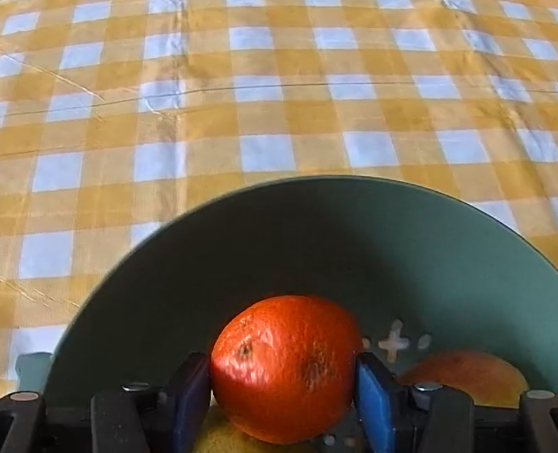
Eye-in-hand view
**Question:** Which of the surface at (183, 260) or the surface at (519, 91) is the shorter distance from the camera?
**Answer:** The surface at (183, 260)

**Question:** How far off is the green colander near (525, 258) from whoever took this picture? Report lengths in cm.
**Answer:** 17.8 cm

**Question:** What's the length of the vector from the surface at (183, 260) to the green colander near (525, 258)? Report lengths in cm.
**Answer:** 12.6 cm

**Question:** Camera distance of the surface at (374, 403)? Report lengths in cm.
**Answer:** 11.7 cm

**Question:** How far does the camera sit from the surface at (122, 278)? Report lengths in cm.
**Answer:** 16.4 cm

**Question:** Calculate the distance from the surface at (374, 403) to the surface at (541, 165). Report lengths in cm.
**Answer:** 25.7 cm

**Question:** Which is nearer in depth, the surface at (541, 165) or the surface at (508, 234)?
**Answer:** The surface at (508, 234)

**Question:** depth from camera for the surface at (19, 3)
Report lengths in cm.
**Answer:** 38.3 cm

